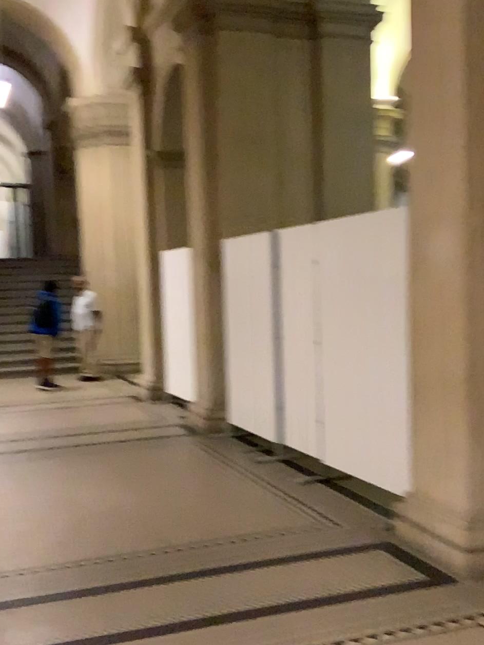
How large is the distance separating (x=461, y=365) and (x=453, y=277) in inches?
18.0

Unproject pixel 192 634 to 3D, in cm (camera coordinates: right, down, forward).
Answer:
(-21, 135, 349)

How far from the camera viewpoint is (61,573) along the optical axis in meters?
4.28

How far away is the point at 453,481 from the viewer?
14.1 ft

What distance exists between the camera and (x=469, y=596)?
151 inches

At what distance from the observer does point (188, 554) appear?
4.52 m

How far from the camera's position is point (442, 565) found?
414 cm

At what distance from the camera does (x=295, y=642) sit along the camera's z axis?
3.37 meters

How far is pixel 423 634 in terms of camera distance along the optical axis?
3.42 metres

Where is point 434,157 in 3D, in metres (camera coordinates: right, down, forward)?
(1.00, -0.85, 4.26)

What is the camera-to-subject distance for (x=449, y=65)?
163 inches

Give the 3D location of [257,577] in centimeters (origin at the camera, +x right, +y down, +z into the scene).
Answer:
(8, 131, 417)

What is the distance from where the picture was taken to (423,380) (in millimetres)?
4425
